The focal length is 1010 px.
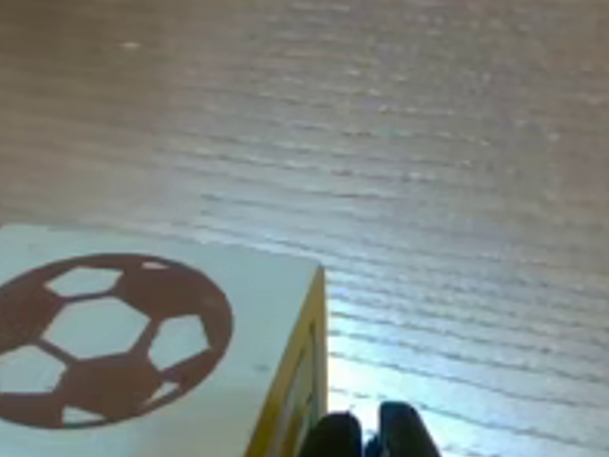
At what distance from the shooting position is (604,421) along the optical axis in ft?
0.782

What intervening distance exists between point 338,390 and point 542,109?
85 millimetres

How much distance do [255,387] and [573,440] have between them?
173mm

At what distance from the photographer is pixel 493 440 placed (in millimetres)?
245

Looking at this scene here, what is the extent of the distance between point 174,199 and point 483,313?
8.1cm

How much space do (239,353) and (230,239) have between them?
163mm

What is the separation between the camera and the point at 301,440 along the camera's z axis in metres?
0.094

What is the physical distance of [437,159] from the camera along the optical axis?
0.776ft

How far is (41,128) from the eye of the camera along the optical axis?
0.258 m

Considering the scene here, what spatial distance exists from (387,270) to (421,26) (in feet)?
0.194

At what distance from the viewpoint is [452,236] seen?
0.239m

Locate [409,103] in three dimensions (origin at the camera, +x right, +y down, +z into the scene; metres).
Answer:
(0.025, -0.030, 0.236)

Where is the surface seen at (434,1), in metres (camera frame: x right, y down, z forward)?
(0.031, -0.053, 0.231)

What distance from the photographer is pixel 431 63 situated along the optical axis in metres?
0.233

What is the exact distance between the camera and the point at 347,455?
0.088 meters

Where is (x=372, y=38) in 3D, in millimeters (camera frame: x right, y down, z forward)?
(16, -45, 235)

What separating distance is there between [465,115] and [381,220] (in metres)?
0.032

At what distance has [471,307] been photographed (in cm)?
24.1
